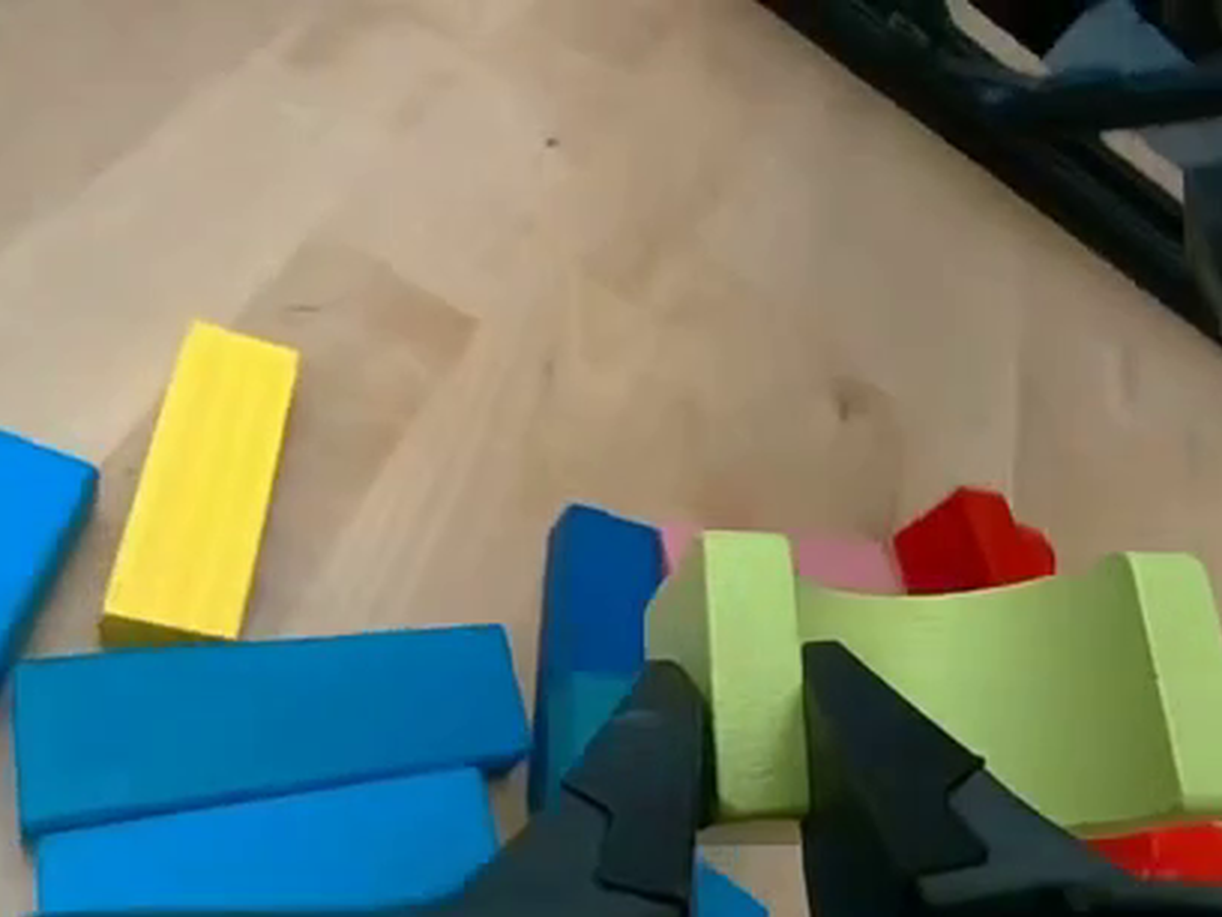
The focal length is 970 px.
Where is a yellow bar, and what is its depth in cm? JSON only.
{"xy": [199, 513], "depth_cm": 18.7}
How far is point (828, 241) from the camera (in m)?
0.37
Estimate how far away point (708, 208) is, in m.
0.34
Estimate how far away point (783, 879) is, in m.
0.08
